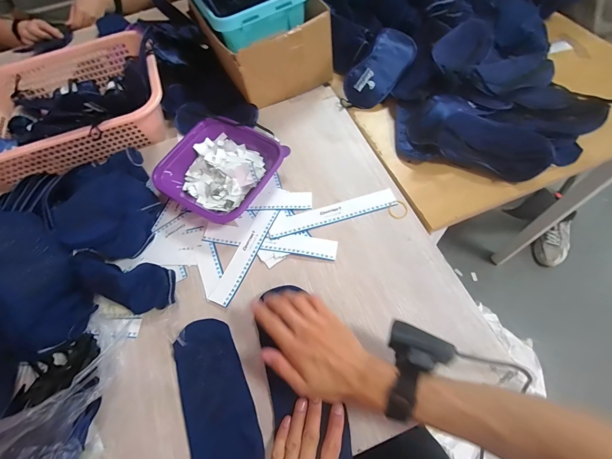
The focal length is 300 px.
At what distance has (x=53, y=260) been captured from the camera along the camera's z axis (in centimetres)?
42.5

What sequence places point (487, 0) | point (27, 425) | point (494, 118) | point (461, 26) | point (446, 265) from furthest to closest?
point (487, 0) > point (461, 26) > point (494, 118) > point (446, 265) > point (27, 425)

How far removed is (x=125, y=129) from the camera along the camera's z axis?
55.2cm

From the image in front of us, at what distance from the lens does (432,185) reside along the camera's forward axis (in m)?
0.515

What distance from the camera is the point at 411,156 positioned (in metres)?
0.547

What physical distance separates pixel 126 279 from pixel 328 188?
1.140 feet

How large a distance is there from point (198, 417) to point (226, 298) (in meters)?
0.151

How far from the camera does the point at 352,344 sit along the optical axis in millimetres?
351

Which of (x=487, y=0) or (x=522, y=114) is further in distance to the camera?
(x=487, y=0)

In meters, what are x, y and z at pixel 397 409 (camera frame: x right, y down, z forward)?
(0.095, 0.187, 0.311)

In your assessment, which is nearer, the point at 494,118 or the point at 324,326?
the point at 324,326

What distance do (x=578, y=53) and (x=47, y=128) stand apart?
1092mm

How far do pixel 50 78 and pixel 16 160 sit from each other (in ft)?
0.965

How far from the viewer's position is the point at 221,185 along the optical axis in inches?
20.53

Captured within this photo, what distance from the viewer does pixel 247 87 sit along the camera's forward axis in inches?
22.94

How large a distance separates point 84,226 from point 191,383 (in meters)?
0.289

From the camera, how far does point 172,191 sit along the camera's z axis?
1.738 ft

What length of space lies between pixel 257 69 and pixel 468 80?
1.254 ft

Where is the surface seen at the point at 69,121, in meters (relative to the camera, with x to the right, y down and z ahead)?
(-0.412, -0.188, 0.521)

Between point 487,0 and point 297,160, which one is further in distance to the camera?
point 487,0

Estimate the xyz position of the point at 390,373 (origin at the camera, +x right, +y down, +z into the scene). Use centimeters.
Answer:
(9.2, 15.6, 32.4)

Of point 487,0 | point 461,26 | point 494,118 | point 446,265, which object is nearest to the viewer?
point 446,265

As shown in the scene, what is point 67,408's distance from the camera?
34.0 centimetres
